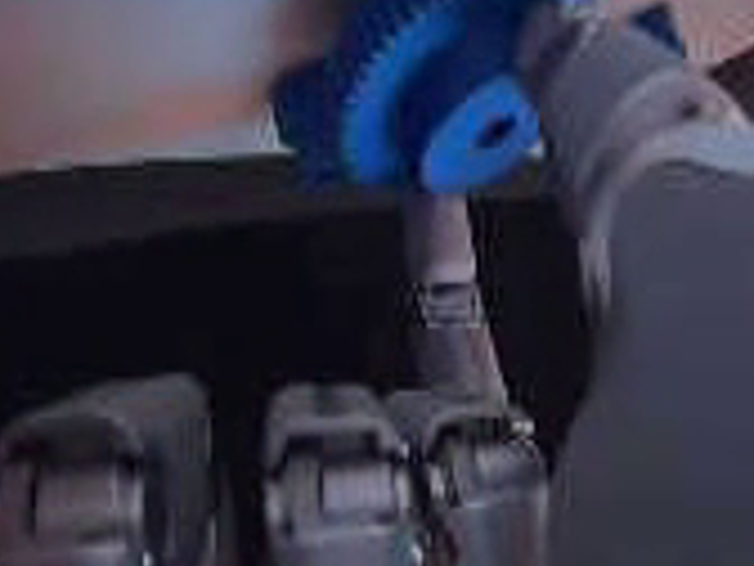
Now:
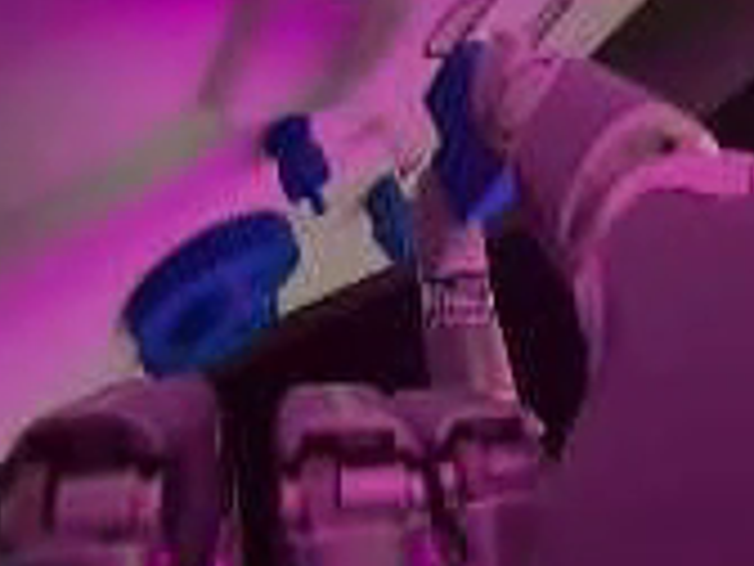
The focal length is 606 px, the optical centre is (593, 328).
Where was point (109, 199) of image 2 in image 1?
out of view
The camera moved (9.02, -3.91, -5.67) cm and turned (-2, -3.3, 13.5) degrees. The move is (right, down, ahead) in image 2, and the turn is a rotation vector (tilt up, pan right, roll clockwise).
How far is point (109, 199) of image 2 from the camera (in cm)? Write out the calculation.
Match in image 1: out of view, so can't triangulate
Depth ≈ 11.1 cm
